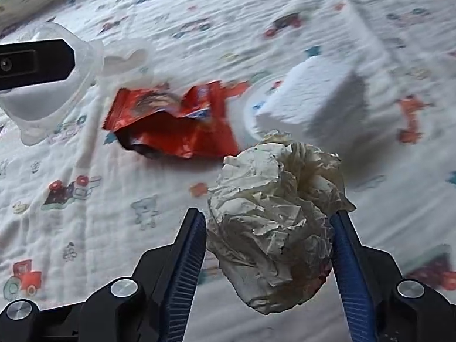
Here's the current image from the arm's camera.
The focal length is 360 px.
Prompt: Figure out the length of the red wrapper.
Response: roughly 0.09 meters

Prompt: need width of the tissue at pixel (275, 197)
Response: roughly 0.04 meters

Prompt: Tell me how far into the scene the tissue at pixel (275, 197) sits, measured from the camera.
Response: roughly 0.10 meters

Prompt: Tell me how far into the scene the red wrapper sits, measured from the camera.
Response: roughly 0.26 meters

